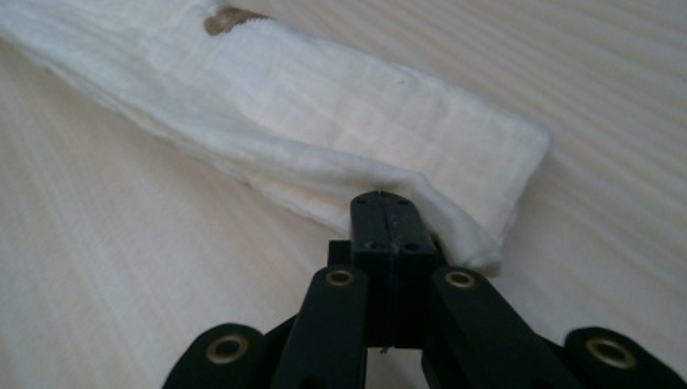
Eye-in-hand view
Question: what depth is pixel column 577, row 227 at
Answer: Approx. 11.2 cm.

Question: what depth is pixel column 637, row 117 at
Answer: Approx. 12.7 cm.

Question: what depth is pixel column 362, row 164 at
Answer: Approx. 9.9 cm.

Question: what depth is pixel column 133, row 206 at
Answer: Approx. 13.1 cm.

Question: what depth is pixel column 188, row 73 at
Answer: Approx. 13.8 cm.

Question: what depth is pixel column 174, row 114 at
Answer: Approx. 12.2 cm.

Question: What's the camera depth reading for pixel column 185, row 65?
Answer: Approx. 14.0 cm.

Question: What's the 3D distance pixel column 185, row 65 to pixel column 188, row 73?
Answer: Approx. 0.5 cm.

